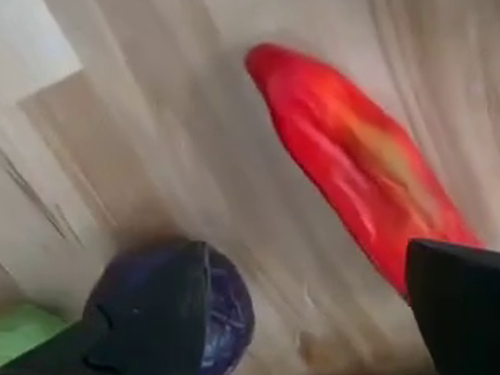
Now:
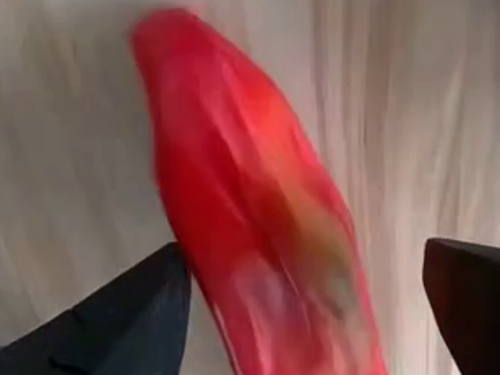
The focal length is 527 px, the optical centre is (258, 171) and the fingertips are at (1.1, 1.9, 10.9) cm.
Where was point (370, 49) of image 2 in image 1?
[411, 25]
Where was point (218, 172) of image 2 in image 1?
[310, 124]
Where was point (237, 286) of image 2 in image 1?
[336, 180]
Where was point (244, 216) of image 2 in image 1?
[330, 143]
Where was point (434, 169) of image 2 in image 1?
[477, 84]
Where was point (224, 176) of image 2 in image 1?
[314, 124]
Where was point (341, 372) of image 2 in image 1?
[420, 223]
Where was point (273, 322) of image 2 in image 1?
[365, 198]
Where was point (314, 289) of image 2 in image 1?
[384, 175]
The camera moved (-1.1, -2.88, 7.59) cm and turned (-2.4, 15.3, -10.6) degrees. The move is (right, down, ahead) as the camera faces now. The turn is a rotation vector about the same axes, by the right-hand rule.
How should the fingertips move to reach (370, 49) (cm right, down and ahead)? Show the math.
Same point in image 1: (411, 25)
Lens distortion: small
With the camera's turn undone = (411, 25) rotated by (2.4, -15.3, 10.6) degrees = (293, 25)
Parallax in x = 293 − 370 = -77 px
Pixels from centre = 293 − 258 = 35 px
Depth = (focal length × move right − pixels from centre × move ahead) / parallax = (527 × (-1.1) − 35 × 7.59) / (-77) = (-579.7 − 265.65) / (-77) = -845.35 / (-77) = 11.0 cm
Right of the camera = (x − centre x) × depth / focal length = (370 − 258) × 11.0 / 527 = 2.3 cm
Down from the camera = (y − centre y) × depth / focal length = (49 − 171) × 11.0 / 527 = -2.5 cm
From the fingertips = (right, down, depth) − fingertips = (2.3, -2.5, 11.0) − (1.1, 1.9, 10.9) = (1.2, -4.4, 0.1) cm
Between the fingers? no
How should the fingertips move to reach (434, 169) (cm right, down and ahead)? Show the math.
Same point in image 1: (477, 84)
Lens distortion: small
With the camera's turn undone = (477, 84) rotated by (2.4, -15.3, 10.6) degrees = (340, 95)
Parallax in x = 340 − 434 = -94 px
Pixels from centre = 340 − 258 = 82 px
Depth = (focal length × move right − pixels from centre × move ahead) / parallax = (527 × (-1.1) − 82 × 7.59) / (-94) = (-579.7 − 622.38) / (-94) = -1202.08 / (-94) = 12.8 cm
Right of the camera = (x − centre x) × depth / focal length = (434 − 258) × 12.8 / 527 = 4.3 cm
Down from the camera = (y − centre y) × depth / focal length = (169 − 171) × 12.8 / 527 = 0.0 cm
From the fingertips = (right, down, depth) − fingertips = (4.3, 0.0, 12.8) − (1.1, 1.9, 10.9) = (3.2, -1.9, 1.9) cm
Between the fingers? no
